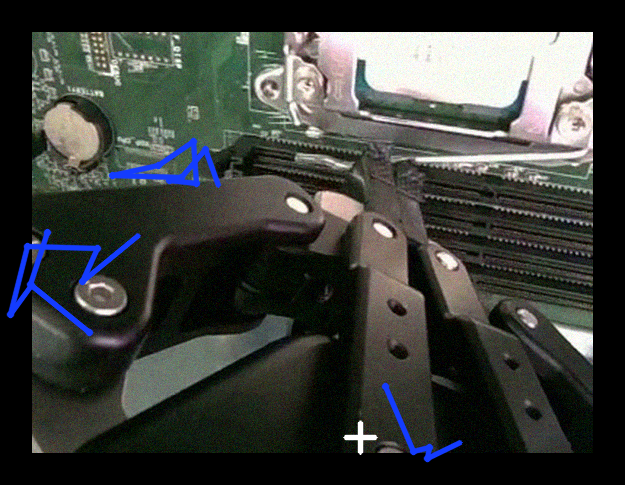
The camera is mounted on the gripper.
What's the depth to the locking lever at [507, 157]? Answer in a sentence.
The camera is 15.4cm from the locking lever at [507, 157].

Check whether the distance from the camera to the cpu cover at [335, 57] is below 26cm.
yes

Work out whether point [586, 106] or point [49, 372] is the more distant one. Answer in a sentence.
My answer is point [586, 106].

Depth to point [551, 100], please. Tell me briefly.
Around 13.8cm.

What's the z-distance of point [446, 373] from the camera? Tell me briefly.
Around 9.8cm.

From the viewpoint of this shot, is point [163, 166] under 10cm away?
no

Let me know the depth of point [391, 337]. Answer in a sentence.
I'd estimate 8.3cm.

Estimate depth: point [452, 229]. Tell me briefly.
Looks like 17.0cm.

